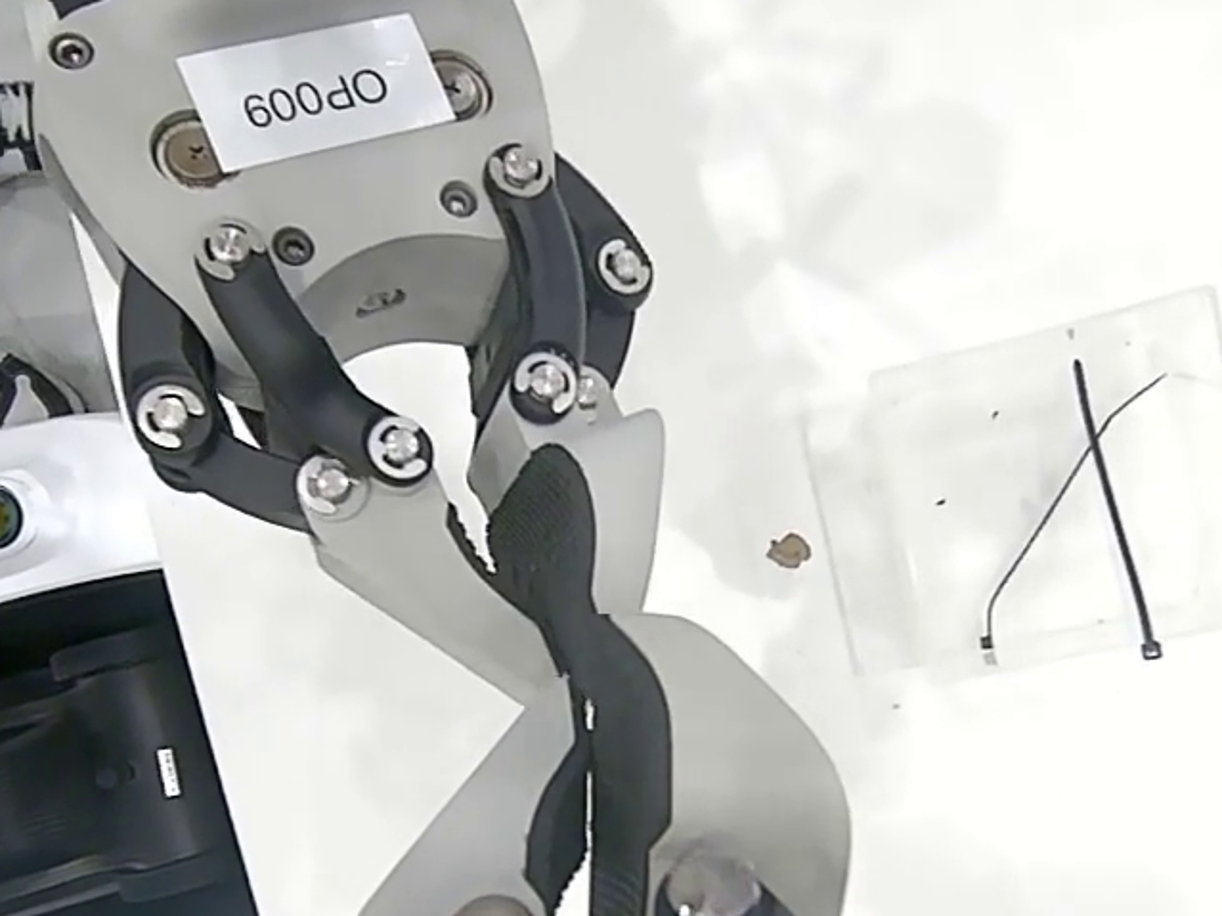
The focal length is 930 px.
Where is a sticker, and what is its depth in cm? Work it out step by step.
Pixel: (335, 85)
Endpoints: (200, 116), (431, 62)
Apparent size = sqrt((431 - 200)^2 + (116 - 62)^2) = 237 px
True size ≈ 3.5 cm
Depth = focal length * true size / apparent size = 930 * 3.5 / 237 = 13.7 cm
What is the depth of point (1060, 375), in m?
0.292
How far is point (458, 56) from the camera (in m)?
0.143
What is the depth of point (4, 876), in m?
0.667
